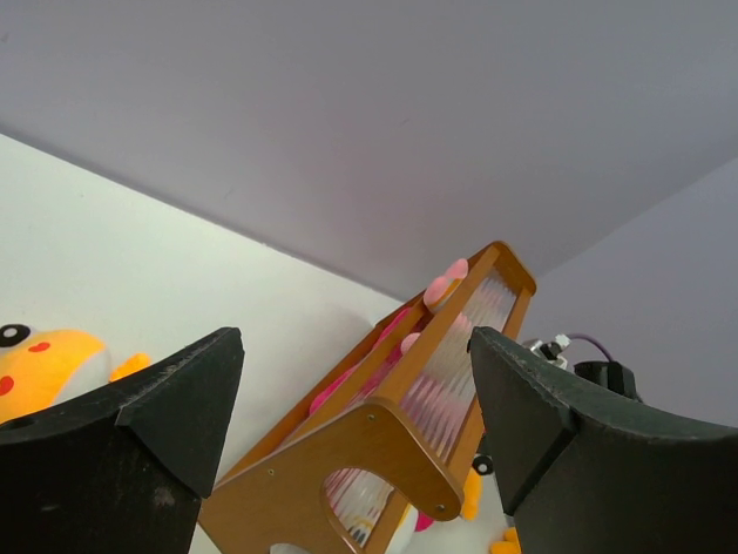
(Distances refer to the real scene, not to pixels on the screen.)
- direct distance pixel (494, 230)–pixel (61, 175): 0.71 meters
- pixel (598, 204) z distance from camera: 0.88 meters
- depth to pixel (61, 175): 0.60 meters
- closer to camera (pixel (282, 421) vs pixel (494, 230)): pixel (282, 421)
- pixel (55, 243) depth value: 0.55 meters
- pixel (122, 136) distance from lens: 0.62 meters
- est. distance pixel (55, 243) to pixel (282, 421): 0.35 meters
